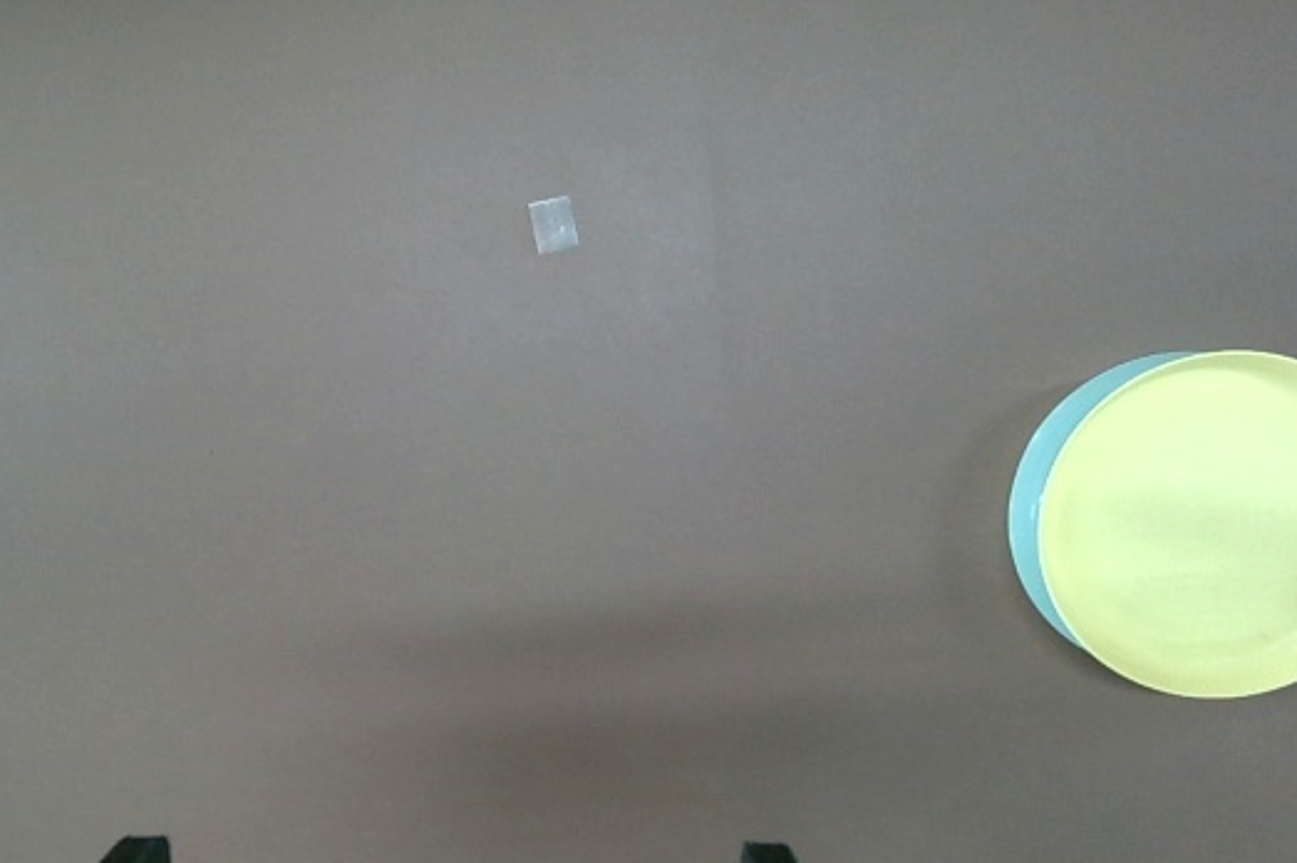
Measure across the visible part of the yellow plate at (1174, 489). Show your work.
Real size ≈ 17.3 cm
Edges: (1171, 363), (1171, 693)
Size in pixels = 693 − 363 = 330 px
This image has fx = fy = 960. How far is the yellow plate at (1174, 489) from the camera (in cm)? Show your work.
Depth = focal length × real size / size in pixels = 960 × 17.3 / 330 = 50.3 cm
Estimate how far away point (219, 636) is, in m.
0.609
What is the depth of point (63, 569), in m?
0.617
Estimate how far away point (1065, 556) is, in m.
0.511
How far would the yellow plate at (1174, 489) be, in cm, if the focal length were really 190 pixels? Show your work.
Depth = focal length × real size / size in pixels = 190 × 17.3 / 330 = 10.0 cm
